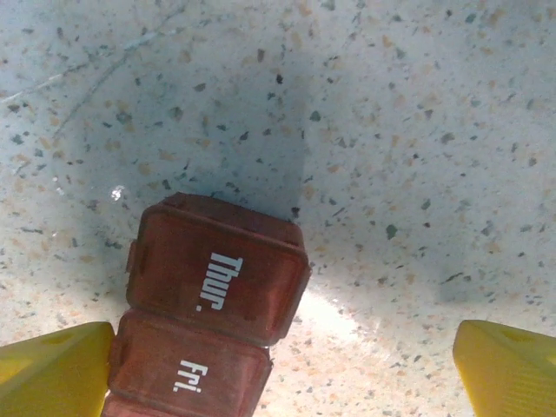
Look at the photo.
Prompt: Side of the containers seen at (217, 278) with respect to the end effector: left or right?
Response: Left.

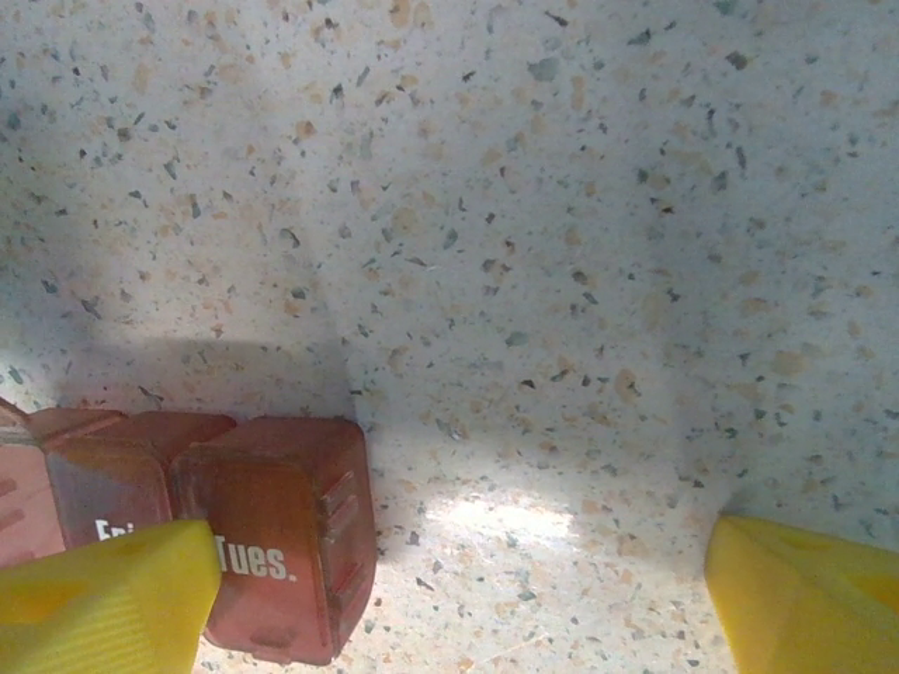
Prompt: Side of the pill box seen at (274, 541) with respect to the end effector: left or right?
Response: Left.

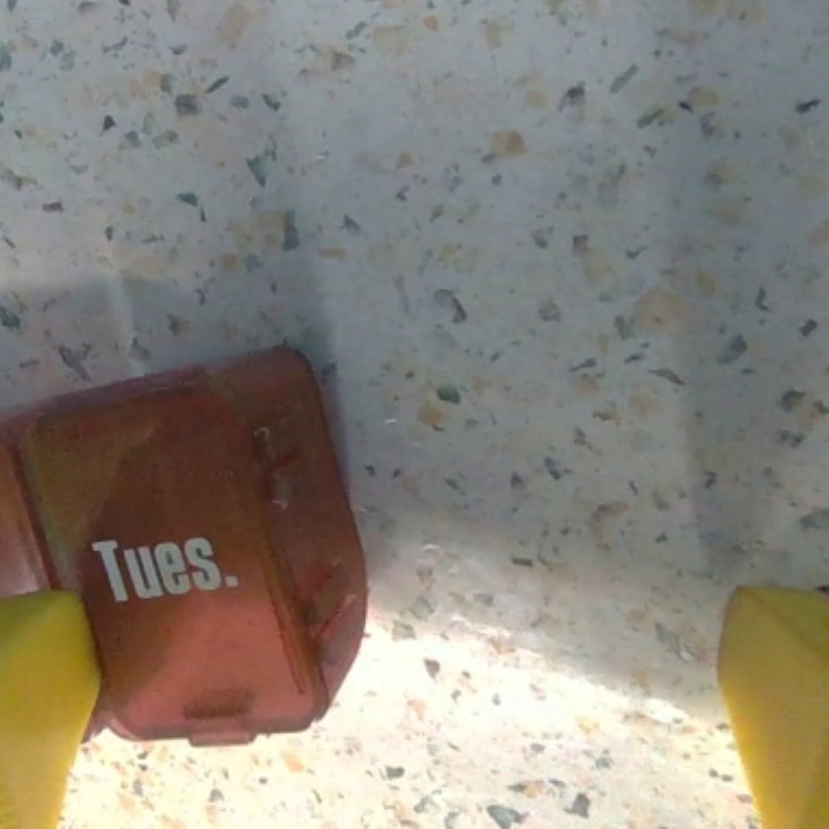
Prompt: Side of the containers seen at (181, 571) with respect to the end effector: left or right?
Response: Left.

